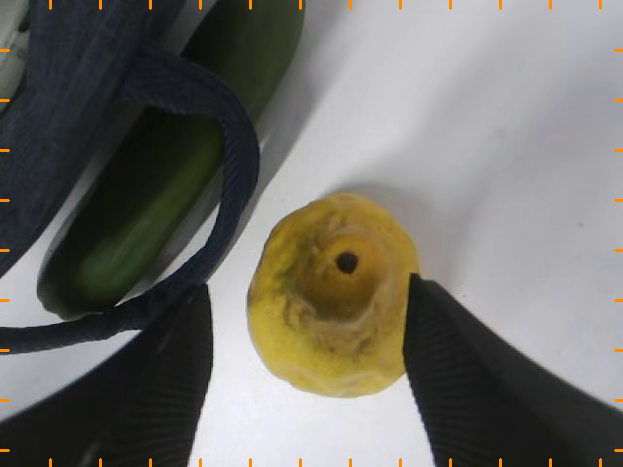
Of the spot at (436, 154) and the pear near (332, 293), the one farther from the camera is the spot at (436, 154).
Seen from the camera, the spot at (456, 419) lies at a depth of nine centimetres.
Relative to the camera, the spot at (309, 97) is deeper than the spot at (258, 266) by four centimetres.
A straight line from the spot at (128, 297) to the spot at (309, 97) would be thirteen centimetres long.
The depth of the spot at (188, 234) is twenty-four centimetres.
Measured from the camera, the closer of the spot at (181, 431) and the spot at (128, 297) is the spot at (181, 431).
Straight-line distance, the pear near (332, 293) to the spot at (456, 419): seven centimetres.
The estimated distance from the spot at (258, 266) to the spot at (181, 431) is ten centimetres.
